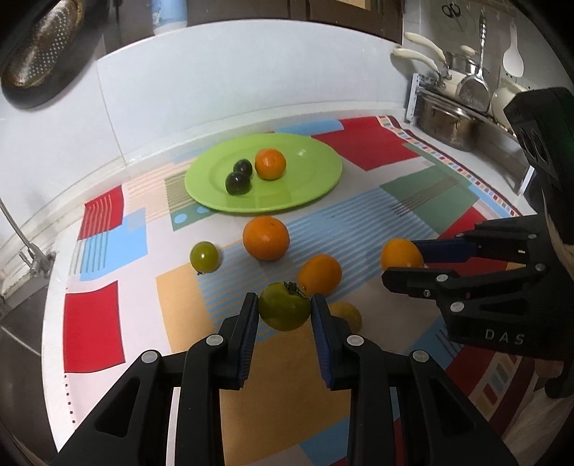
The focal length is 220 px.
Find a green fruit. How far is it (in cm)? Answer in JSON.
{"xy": [283, 306], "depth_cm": 10.4}
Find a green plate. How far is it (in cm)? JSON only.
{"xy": [314, 169], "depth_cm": 28.8}
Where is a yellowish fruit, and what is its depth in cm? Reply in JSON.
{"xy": [341, 309], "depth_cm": 14.3}
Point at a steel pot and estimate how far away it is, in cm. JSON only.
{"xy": [445, 122], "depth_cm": 38.3}
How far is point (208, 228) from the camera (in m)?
0.231
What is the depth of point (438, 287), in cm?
9.3
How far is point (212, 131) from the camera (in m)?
0.331
